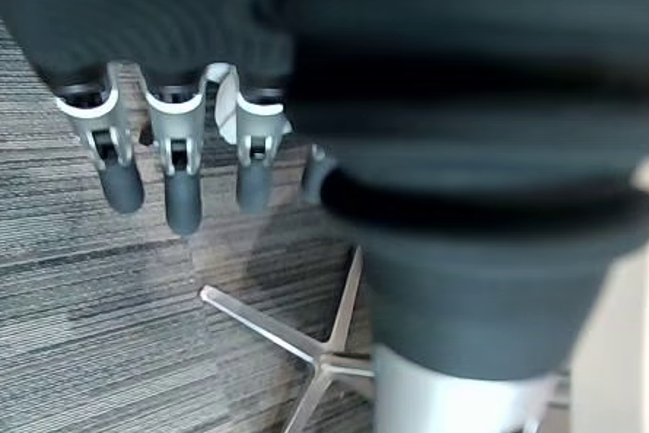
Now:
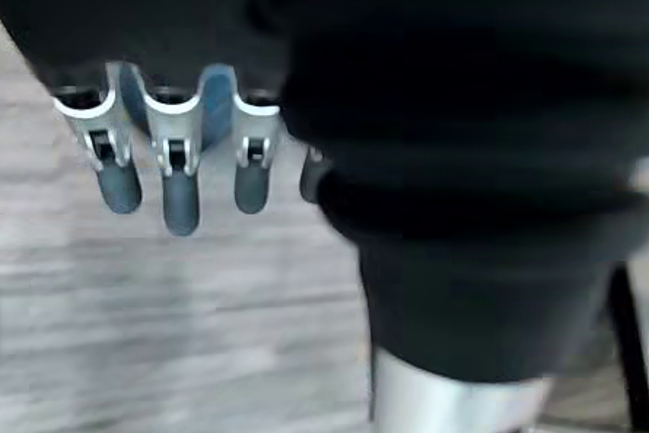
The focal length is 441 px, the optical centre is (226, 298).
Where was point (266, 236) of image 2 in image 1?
[52, 177]
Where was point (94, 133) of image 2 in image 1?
on the gripper
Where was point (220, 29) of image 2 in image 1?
on the gripper
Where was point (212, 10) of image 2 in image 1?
on the gripper
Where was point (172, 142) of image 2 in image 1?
on the gripper
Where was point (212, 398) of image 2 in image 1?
out of view
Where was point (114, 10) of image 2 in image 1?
on the gripper
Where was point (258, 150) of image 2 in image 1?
on the gripper
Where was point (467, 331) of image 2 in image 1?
on the gripper
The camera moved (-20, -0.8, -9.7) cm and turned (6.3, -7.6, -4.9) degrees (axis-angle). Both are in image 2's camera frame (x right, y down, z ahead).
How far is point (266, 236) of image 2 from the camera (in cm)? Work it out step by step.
In image 1: (52, 177)
Lens distortion: small
Without the rotation = (52, 177) rotated by (-6.3, 7.6, 4.9) degrees = (128, 221)
Disparity in x = 128 - 266 = -138 px
Pixels from centre = 128 - 226 = -98 px
Depth = (focal length × move right - pixels from centre × move ahead) / disparity = (441 × (-20) - (-98) × (-9.7)) / (-138) = (-8820 - 950.6) / (-138) = -9770.6 / (-138) = 70.8 cm
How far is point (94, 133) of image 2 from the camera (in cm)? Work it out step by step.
In image 1: it moves with the camera, so can't triangulate
Estimated depth ≈ 13.5 cm
